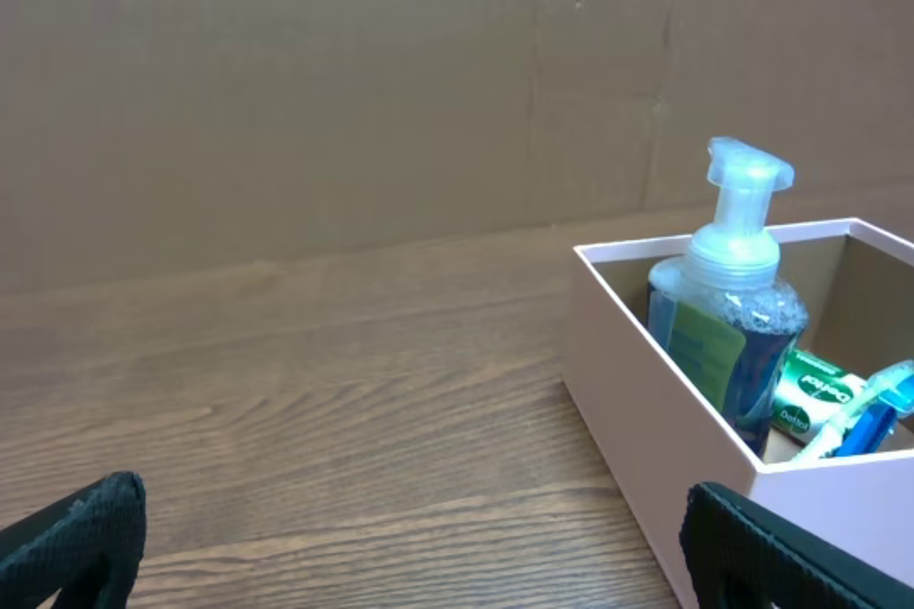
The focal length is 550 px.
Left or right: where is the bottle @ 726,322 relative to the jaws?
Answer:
Should be right.
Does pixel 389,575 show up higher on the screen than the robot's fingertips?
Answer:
No.
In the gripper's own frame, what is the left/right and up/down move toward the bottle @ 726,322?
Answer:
Go 15.3 cm right and 5.4 cm down.
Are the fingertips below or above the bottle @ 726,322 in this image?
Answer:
In the image, the fingertips are below the bottle @ 726,322.
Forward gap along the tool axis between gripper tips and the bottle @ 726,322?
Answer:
16.9 cm or so.
